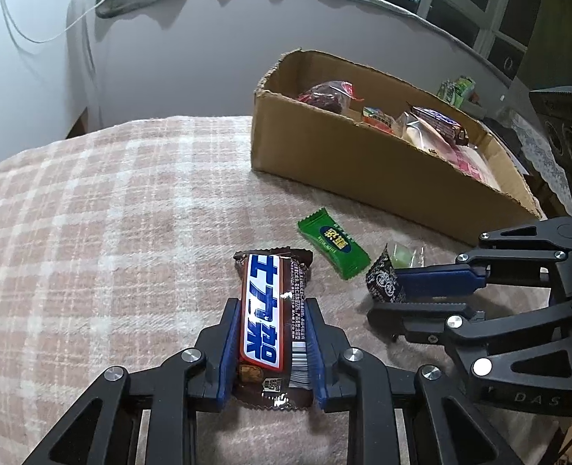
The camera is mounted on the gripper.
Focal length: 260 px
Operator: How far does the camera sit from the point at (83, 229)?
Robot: ~0.134 m
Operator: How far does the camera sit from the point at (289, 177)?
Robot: ~0.190 m
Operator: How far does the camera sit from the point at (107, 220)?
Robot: ~0.143 m
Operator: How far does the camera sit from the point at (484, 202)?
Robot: ~0.149 m
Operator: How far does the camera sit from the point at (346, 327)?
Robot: ~0.131 m
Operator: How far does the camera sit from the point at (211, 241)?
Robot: ~0.148 m
